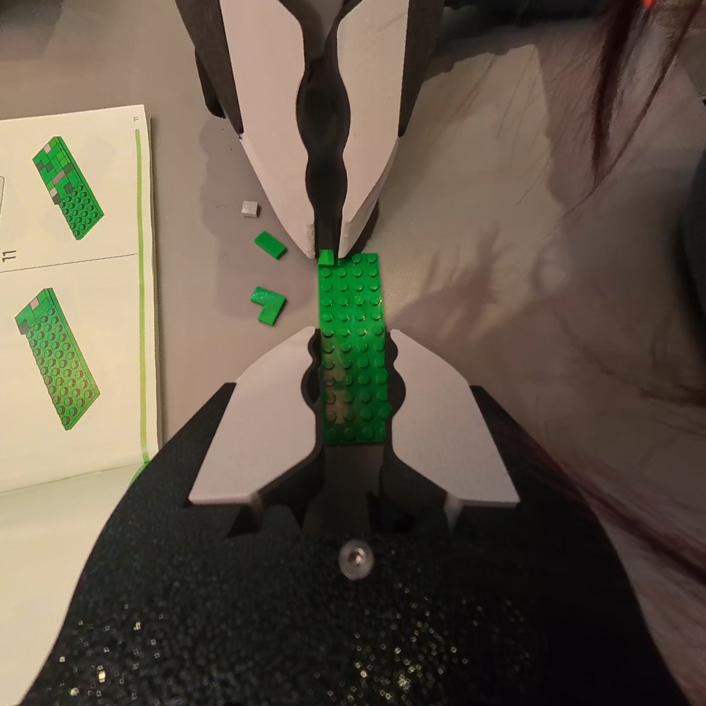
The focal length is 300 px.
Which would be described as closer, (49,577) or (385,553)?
(385,553)

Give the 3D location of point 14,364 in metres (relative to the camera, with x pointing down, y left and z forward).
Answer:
(0.005, 0.150, 0.131)

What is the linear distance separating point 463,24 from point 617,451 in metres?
0.30

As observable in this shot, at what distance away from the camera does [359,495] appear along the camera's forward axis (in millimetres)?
128

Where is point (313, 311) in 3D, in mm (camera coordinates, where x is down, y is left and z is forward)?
(-21, 20, 151)

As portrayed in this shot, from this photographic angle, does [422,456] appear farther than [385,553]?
Yes

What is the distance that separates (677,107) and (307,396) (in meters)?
0.33

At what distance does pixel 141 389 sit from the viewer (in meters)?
0.13

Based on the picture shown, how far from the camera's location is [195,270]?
15.2 cm

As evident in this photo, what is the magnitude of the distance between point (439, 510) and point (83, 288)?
18.1 centimetres

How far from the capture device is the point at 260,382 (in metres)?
0.09

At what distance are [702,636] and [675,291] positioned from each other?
0.16m

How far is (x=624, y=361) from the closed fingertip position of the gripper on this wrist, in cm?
14.2

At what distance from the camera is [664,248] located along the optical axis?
17.6 centimetres

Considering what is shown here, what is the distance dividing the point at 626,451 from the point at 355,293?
151 mm

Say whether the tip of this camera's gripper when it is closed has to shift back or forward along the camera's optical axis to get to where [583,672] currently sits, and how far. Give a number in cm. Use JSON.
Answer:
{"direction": "back", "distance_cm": 10.5}

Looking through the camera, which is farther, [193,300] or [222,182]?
[222,182]

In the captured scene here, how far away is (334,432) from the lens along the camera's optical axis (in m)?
0.13

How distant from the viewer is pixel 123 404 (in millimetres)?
130

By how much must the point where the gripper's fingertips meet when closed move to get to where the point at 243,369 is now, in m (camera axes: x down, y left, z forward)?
(0.017, 0.052, -0.004)

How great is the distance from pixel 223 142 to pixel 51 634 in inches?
9.13

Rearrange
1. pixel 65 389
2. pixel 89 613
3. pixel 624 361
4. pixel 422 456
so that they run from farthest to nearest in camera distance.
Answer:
pixel 624 361 > pixel 65 389 > pixel 422 456 > pixel 89 613

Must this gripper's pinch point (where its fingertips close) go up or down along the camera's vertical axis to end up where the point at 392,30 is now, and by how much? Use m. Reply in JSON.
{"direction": "up", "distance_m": 0.108}

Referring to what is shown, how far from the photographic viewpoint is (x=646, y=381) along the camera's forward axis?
0.15m

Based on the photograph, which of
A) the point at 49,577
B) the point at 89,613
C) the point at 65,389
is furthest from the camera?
the point at 65,389

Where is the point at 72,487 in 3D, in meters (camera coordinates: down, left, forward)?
(0.054, 0.112, 0.118)

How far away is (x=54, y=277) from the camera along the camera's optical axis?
0.473 ft
